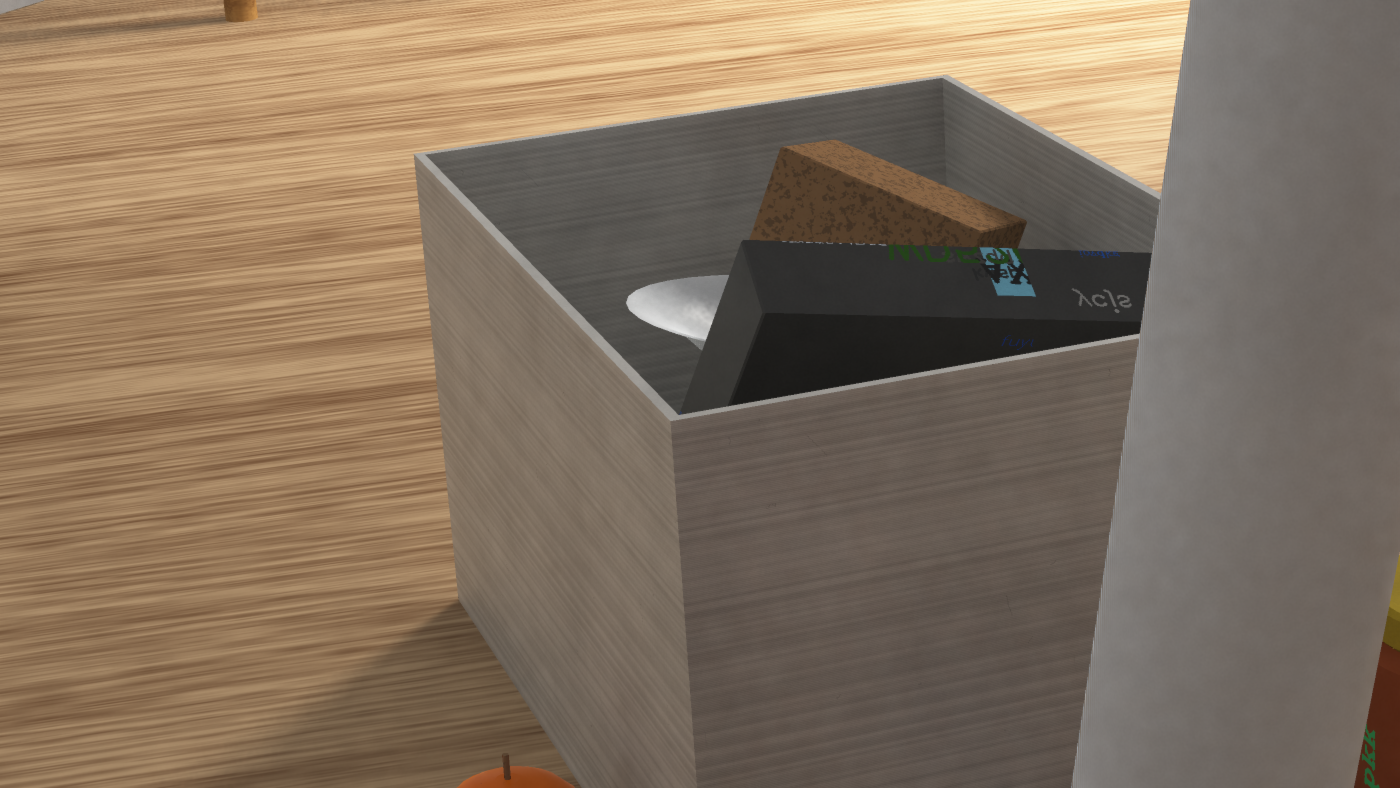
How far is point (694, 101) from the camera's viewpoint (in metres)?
2.289

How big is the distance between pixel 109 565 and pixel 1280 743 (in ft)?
2.780

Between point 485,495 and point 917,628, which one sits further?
point 485,495

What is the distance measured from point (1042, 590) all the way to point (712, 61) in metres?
1.351

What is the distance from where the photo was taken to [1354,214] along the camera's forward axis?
2.406ft

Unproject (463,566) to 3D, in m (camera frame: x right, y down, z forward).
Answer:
(-0.110, 0.081, 1.422)

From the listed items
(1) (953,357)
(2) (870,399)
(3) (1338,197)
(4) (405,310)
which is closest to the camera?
(3) (1338,197)

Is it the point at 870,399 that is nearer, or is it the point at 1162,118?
the point at 870,399

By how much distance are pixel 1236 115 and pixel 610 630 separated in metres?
0.484

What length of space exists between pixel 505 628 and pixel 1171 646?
1.973 ft

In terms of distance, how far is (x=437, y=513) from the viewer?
61.05 inches

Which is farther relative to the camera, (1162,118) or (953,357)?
(1162,118)

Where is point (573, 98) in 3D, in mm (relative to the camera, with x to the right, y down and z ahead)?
(-97, -225, 2321)

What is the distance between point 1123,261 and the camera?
3.864 feet

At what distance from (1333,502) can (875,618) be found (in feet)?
1.092

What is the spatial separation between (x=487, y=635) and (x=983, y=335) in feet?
1.149

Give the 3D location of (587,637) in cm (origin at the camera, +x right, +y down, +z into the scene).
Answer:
(-4.4, 9.6, 120.2)

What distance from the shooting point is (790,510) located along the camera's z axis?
1.055m

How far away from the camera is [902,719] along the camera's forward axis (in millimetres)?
1096

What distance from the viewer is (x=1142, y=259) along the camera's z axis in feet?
3.876

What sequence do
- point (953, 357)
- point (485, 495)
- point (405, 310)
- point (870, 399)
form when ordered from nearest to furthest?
1. point (870, 399)
2. point (953, 357)
3. point (485, 495)
4. point (405, 310)

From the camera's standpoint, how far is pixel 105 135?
7.570 feet

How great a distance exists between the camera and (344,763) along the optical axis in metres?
1.293
